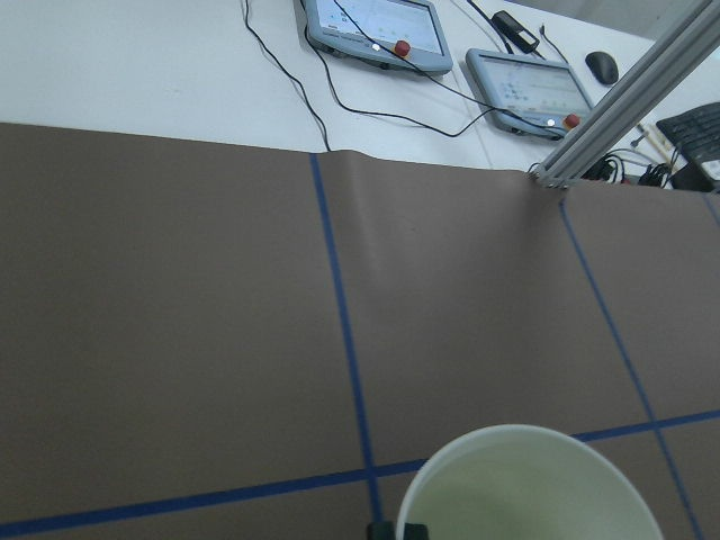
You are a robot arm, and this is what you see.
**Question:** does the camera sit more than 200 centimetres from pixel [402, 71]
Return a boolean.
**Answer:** False

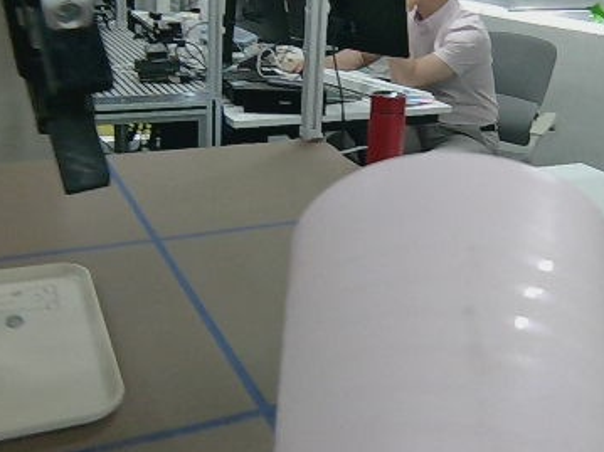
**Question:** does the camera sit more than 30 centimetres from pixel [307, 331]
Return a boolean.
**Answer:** False

